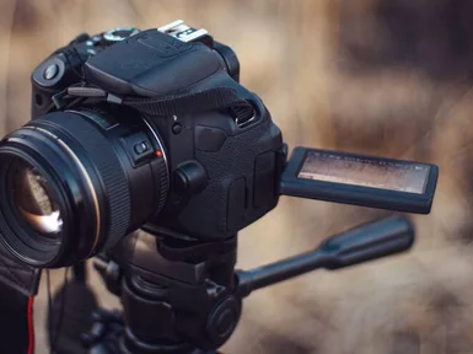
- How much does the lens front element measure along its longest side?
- It measures roughly 0.044 m.
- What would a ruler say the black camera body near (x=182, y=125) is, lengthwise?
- It's 0.138 m long.
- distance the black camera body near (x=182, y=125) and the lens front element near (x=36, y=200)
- Best guess: 0.088 m.
